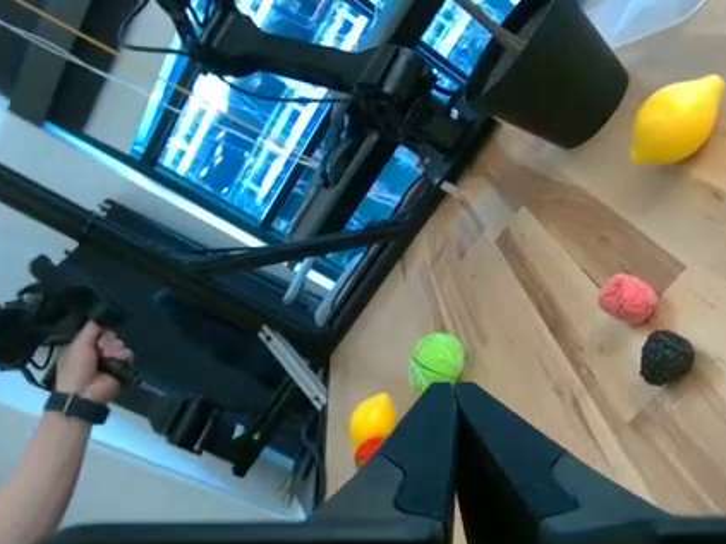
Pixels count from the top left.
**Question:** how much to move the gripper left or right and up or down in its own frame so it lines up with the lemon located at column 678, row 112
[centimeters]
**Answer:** Right by 15.5 centimeters, then up by 5.0 centimeters.

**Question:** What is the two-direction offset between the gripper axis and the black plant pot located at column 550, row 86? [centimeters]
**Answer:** Right by 10.0 centimeters, then up by 6.7 centimeters.

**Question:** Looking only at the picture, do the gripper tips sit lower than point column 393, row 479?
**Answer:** No.

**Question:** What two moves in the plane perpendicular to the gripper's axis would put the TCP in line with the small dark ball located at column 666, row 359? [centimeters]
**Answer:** Right by 11.4 centimeters, then down by 5.9 centimeters.

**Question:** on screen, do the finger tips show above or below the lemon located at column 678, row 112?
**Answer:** Below.

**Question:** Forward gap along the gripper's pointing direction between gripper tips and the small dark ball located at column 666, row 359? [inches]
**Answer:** 5.6 inches.

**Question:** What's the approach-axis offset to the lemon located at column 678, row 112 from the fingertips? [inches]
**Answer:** 10.3 inches.

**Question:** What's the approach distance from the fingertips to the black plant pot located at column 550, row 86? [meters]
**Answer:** 0.364 meters.

